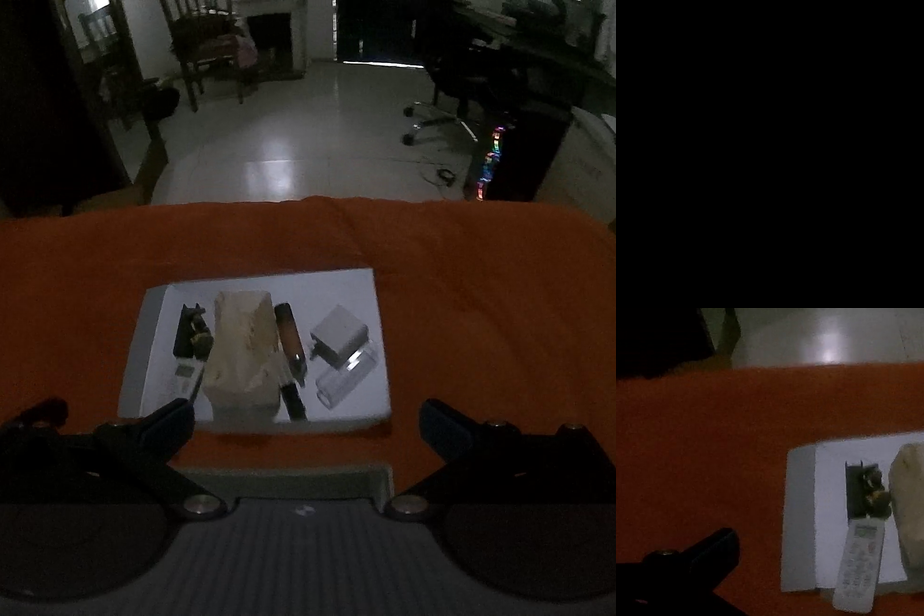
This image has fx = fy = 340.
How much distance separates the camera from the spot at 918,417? Approximately 538 mm.
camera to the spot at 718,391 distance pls Approximately 695 mm.
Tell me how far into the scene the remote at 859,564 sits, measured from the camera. Approximately 411 mm.
